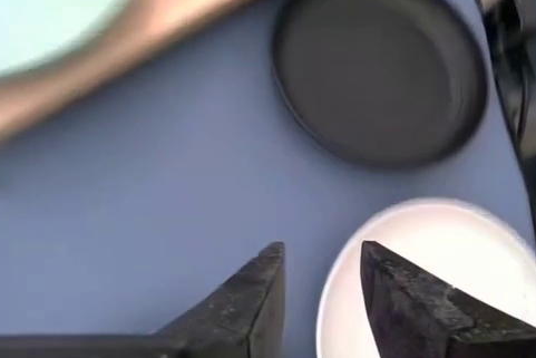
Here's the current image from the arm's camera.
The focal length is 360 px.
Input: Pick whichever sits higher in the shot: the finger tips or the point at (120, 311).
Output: the finger tips
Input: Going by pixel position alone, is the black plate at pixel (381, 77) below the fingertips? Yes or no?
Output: no
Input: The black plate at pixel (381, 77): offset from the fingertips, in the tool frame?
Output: right by 65 millimetres, up by 42 millimetres, forward by 243 millimetres
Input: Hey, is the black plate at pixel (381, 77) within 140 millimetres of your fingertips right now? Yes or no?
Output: no
